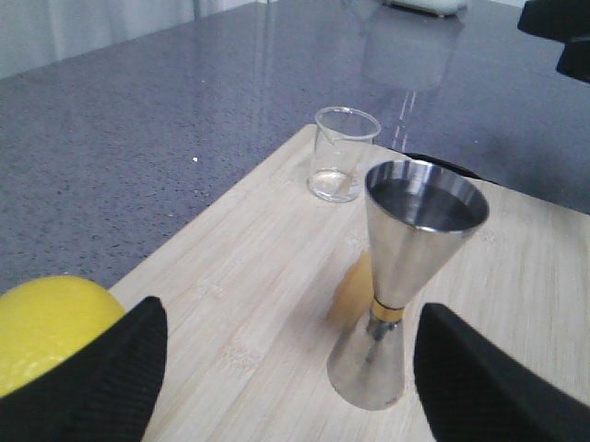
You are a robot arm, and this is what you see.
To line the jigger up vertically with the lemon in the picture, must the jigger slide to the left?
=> yes
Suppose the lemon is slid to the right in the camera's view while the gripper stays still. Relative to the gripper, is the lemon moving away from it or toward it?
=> toward it
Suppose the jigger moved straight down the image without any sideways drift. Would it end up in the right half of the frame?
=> yes
